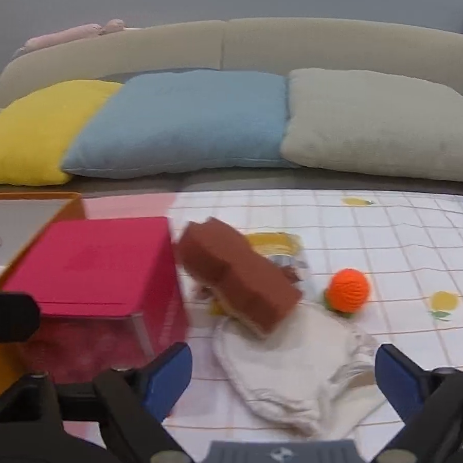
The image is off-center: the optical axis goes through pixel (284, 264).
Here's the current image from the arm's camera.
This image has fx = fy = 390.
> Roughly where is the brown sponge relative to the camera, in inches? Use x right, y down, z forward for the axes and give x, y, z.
(-1.0, 1.0, 12.5)
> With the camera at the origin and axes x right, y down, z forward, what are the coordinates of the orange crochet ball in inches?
(2.4, 1.1, 14.3)
